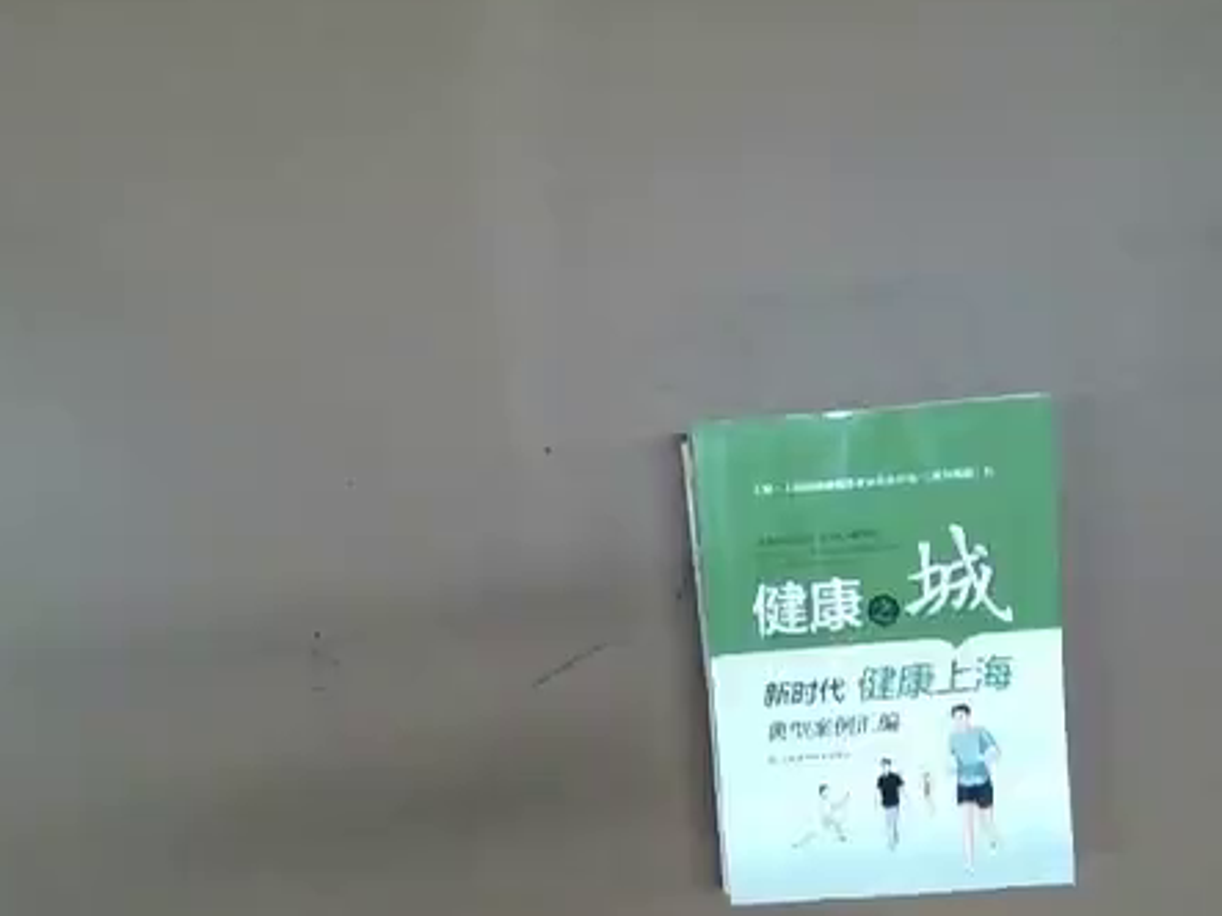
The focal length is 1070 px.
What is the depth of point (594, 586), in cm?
55.8
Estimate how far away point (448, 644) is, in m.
0.561
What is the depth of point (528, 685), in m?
0.563
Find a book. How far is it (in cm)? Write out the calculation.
Pixel: (873, 544)
Opposite edges: (867, 413), (900, 892)
Apparent size = √((900 - 867)² + (892 - 413)²) = 480 px
Physical size ≈ 23.7 cm
Depth = focal length · physical size / apparent size = 1070 · 23.7 / 480 = 52.8 cm
